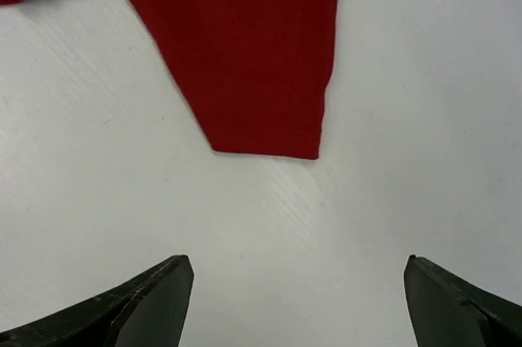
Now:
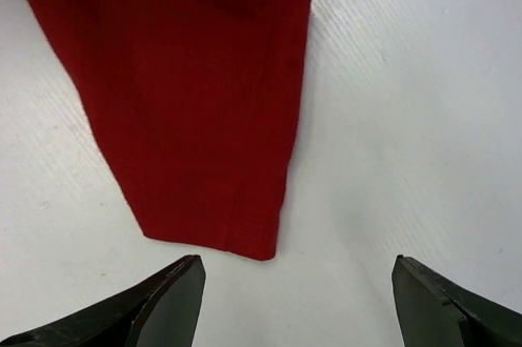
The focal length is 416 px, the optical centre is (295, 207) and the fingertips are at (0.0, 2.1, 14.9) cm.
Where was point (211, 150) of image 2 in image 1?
[265, 75]
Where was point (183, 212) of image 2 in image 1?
[245, 127]
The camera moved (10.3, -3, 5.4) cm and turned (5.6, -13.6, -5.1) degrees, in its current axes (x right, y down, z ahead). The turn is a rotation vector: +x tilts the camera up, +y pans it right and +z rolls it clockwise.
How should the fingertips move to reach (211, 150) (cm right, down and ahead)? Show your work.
Match in image 1: (265, 75)
Lens distortion: small
With the camera's turn undone = (265, 75) rotated by (-5.6, 13.6, 5.1) degrees = (374, 119)
Shift in x = 374 - 211 = 163 px
Pixels from centre = 374 - 295 = 79 px
Depth = (focal length * move right - pixels from centre * move ahead) / shift = (416 * 10.3 - 79 * 5.4) / 163 = (4284.8 - 426.6) / 163 = 3858.2 / 163 = 23.7 cm
Right of the camera = (x - centre x) * depth / focal length = (211 - 295) * 23.7 / 416 = -4.8 cm
Down from the camera = (y - centre y) * depth / focal length = (150 - 207) * 23.7 / 416 = -3.2 cm
From the fingertips = (right, down, depth) - fingertips = (-4.8, -3.2, 23.7) - (0.0, 2.1, 14.9) = (-4.8, -5.3, 8.8) cm
Between the fingers? no
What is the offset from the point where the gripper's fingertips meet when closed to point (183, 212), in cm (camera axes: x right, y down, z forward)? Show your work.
Match in image 1: (245, 127)
Lens distortion: small
With the camera's turn undone = (245, 127) rotated by (-5.6, 13.6, 5.1) degrees = (350, 169)
Shift in x = 350 - 183 = 167 px
Pixels from centre = 350 - 295 = 55 px
Depth = (focal length * move right - pixels from centre * move ahead) / shift = (416 * 10.3 - 55 * 5.4) / 167 = (4284.8 - 297) / 167 = 3987.8 / 167 = 23.9 cm
Right of the camera = (x - centre x) * depth / focal length = (183 - 295) * 23.9 / 416 = -6.4 cm
Down from the camera = (y - centre y) * depth / focal length = (212 - 207) * 23.9 / 416 = 0.3 cm
From the fingertips = (right, down, depth) - fingertips = (-6.4, 0.3, 23.9) - (0.0, 2.1, 14.9) = (-6.4, -1.8, 9.0) cm
Between the fingers? no
